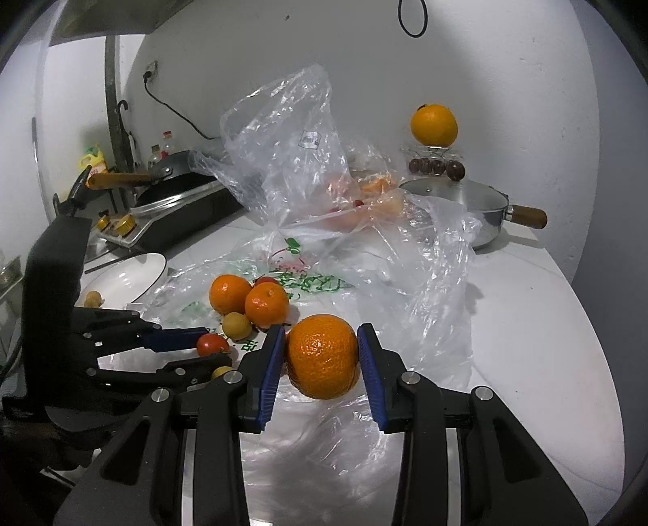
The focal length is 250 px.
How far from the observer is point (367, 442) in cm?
11.3

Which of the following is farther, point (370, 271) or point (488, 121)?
point (488, 121)

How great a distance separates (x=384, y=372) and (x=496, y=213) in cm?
27.6

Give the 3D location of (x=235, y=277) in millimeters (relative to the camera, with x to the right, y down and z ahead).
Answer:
(-81, 13, 227)

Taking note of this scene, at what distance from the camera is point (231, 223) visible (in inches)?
19.57

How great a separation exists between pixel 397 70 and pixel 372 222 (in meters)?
0.50

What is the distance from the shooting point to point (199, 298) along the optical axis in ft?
0.87

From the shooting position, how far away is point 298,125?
35.0 cm

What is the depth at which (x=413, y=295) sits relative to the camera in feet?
0.55

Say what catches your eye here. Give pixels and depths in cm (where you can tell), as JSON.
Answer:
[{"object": "pan", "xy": [177, 164], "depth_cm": 51.8}, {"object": "lidded pot", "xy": [466, 202]}, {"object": "stand", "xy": [437, 164], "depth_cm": 43.0}]

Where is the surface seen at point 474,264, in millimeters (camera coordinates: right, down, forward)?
(193, 0, 270)

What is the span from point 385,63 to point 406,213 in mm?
500

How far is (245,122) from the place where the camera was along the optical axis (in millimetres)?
337

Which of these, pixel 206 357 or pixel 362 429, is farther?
pixel 206 357

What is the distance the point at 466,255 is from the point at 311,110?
328mm

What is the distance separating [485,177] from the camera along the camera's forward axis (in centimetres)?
48.7

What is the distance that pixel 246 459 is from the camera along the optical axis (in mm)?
114

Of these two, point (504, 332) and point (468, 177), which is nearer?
point (504, 332)
